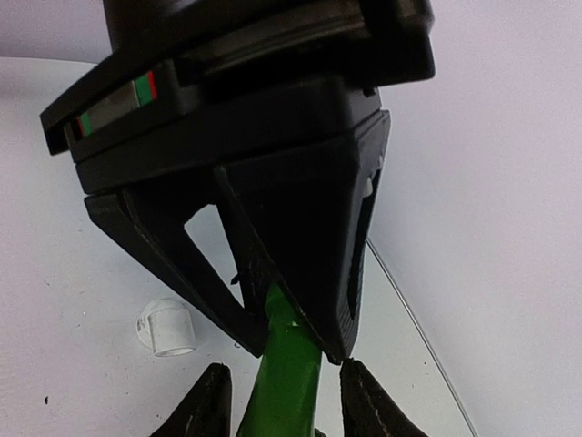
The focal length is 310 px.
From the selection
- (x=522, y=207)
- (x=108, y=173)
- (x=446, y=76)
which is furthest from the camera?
(x=446, y=76)

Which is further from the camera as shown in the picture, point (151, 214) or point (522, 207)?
point (522, 207)

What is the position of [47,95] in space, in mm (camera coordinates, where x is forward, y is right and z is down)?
(303, -306, -160)

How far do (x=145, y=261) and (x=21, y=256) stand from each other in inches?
8.88

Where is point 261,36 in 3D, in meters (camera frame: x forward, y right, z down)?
(0.043, -0.003, -0.028)

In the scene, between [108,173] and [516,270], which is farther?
[516,270]

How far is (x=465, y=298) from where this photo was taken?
48.3cm

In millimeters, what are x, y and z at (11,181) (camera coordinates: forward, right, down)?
(225, -267, -37)

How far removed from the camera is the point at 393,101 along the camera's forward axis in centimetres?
54.5

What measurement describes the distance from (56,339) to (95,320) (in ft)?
0.126

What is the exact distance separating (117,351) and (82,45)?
44.4 cm

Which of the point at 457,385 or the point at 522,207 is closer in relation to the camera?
the point at 522,207

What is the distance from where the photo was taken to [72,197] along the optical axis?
265 millimetres

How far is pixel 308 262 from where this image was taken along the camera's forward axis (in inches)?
2.45

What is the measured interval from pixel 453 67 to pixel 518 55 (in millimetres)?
127

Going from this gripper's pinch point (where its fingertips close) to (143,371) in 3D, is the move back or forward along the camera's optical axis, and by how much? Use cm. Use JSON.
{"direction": "forward", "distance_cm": 12.6}

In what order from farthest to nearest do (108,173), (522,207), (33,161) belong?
1. (522,207)
2. (33,161)
3. (108,173)

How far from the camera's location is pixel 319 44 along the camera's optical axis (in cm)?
4.3

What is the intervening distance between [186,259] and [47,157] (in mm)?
305

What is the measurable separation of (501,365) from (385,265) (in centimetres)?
30.4

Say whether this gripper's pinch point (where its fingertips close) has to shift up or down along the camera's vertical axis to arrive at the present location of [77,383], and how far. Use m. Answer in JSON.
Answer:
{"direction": "down", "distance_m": 0.074}

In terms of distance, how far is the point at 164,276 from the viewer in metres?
0.080

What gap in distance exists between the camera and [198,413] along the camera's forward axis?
0.064 metres

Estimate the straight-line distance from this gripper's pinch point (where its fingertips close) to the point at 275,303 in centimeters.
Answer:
2.5

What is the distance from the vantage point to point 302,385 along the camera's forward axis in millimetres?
80

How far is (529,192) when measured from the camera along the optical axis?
0.399 metres

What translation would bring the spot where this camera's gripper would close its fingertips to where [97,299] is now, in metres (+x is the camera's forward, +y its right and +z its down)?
(0.137, -0.162, 0.017)
